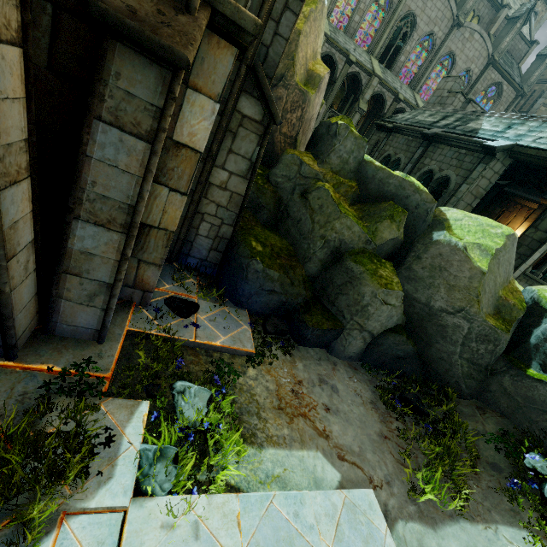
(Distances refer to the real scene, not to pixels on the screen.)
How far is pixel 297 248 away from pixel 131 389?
4481 mm

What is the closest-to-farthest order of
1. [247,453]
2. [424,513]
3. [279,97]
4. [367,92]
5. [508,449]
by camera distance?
[247,453], [424,513], [508,449], [279,97], [367,92]

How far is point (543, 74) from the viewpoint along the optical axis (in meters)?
32.2

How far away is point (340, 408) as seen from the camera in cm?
526

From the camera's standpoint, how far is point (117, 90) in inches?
103

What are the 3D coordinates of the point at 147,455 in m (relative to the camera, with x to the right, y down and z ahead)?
(-1.38, 1.99, 3.00)

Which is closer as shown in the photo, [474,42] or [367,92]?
[367,92]

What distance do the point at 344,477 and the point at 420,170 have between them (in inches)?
567

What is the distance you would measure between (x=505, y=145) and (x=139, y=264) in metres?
13.2

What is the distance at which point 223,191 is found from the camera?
18.6ft

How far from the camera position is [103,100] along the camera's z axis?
263 centimetres

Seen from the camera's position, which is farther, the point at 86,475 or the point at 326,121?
the point at 326,121

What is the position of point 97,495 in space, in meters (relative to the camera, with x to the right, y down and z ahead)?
(-1.64, 2.07, 2.55)

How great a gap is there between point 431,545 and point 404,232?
5.98m

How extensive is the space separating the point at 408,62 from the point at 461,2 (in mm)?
14464

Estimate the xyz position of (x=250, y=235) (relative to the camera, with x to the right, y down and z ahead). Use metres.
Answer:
(-0.51, -0.85, 6.11)

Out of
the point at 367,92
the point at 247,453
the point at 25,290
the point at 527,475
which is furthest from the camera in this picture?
the point at 367,92

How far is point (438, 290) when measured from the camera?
6.23 metres

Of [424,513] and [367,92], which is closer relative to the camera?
[424,513]

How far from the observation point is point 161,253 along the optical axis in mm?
4328

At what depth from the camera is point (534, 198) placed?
19.4 meters

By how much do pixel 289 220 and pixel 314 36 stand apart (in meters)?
5.96

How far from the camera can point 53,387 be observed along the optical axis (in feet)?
10.2
